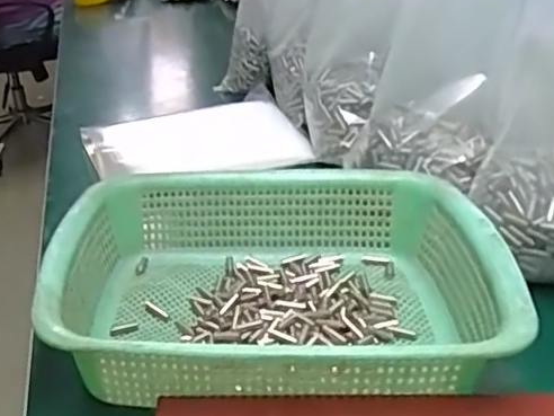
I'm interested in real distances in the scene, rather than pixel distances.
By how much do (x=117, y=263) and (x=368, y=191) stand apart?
0.704ft

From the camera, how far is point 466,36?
58.0 centimetres

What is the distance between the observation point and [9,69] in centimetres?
222.7

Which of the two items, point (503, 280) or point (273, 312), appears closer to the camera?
point (503, 280)

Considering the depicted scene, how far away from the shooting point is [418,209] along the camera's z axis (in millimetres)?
549

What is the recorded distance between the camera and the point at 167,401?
1.259 ft

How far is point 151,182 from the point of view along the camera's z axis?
535mm

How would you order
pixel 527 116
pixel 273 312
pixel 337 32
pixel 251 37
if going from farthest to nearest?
pixel 251 37 → pixel 337 32 → pixel 527 116 → pixel 273 312

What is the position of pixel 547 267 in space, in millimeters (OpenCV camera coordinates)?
(202, 44, 529)

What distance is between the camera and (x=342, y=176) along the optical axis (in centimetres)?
55.2

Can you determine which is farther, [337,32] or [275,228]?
[337,32]

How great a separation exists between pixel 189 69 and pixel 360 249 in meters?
1.175

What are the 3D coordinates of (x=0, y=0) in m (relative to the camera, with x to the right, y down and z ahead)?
(-0.945, -0.712, 2.096)

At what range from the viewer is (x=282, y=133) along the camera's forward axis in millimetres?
819

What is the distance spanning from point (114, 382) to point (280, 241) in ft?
0.720

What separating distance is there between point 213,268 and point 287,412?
183 mm

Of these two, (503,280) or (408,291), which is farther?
(408,291)

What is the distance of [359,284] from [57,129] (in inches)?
19.17

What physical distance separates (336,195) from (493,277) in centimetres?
15.6

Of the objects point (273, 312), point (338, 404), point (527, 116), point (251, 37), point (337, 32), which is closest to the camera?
point (338, 404)

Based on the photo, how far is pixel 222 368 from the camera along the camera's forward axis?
0.383 metres

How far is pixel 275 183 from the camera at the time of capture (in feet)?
1.788

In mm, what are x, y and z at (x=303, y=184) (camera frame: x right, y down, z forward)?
(21, -20, 546)
